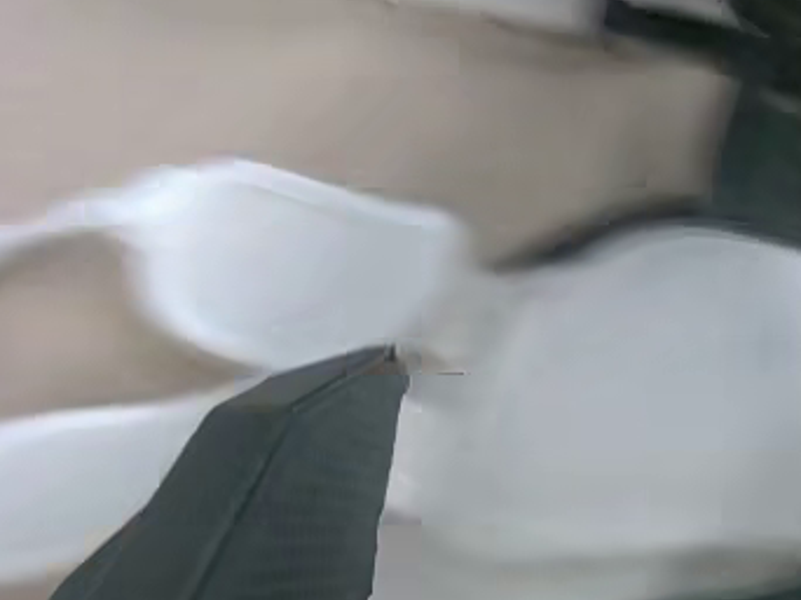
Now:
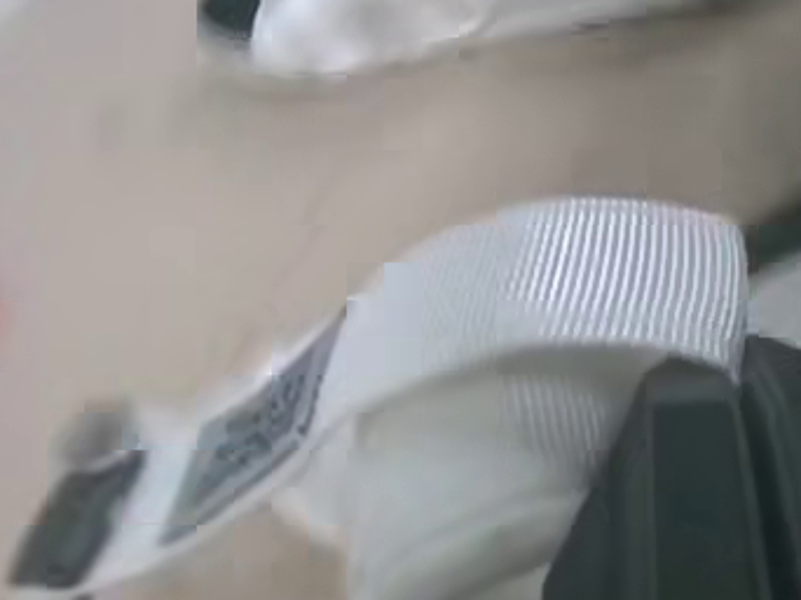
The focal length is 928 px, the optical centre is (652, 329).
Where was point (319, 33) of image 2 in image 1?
out of view
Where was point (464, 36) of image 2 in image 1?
out of view
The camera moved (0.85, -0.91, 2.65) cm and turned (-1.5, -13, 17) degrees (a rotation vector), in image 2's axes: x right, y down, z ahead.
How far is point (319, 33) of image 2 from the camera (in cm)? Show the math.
Same point in image 1: out of view, so can't triangulate
Depth ≈ 34.4 cm
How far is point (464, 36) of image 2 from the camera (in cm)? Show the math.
Same point in image 1: out of view, so can't triangulate
Depth ≈ 32.8 cm
